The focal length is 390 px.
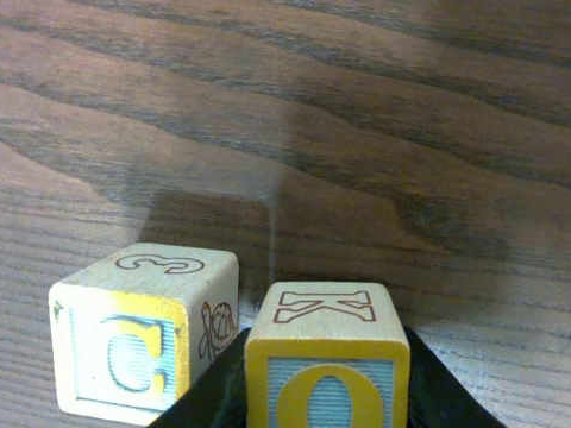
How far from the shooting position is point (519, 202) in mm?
87

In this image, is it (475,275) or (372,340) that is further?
(475,275)

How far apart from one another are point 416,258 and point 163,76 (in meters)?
0.077

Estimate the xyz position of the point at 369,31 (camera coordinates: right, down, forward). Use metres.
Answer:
(0.019, -0.041, 0.086)

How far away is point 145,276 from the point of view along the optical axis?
0.278 ft

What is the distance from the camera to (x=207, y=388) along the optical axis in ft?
0.225

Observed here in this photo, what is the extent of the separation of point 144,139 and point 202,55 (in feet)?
0.086

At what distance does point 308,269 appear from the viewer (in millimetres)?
101

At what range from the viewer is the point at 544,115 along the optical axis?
3.22 inches

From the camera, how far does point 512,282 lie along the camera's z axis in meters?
0.091

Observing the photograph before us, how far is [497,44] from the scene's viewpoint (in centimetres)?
8.1

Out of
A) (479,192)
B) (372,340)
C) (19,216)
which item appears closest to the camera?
(372,340)

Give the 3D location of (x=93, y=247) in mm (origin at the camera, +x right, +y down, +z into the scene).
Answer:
(-53, 9, 112)

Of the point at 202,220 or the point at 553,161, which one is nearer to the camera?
the point at 553,161

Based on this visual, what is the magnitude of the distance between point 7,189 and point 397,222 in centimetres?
10.7

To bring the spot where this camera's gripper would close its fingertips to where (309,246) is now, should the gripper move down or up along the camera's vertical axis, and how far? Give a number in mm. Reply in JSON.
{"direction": "up", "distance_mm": 25}

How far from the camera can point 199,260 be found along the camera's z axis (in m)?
0.096

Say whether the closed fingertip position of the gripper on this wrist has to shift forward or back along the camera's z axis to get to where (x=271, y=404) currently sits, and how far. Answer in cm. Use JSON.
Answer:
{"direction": "back", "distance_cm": 2.4}

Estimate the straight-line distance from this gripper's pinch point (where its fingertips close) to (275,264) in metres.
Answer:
0.024

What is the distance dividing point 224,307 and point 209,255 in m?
0.014

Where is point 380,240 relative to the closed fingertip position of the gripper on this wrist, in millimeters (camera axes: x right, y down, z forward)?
(16, -27, 0)

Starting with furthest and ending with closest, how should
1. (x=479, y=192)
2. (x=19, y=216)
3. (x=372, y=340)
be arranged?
(x=19, y=216) > (x=479, y=192) > (x=372, y=340)

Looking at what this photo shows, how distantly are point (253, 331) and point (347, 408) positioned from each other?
22 millimetres

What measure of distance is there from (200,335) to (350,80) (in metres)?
0.065

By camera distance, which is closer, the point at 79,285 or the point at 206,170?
the point at 79,285

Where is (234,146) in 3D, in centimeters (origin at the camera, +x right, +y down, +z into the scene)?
(-1.2, -1.7, 9.8)

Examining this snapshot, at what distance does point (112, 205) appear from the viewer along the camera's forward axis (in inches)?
4.25
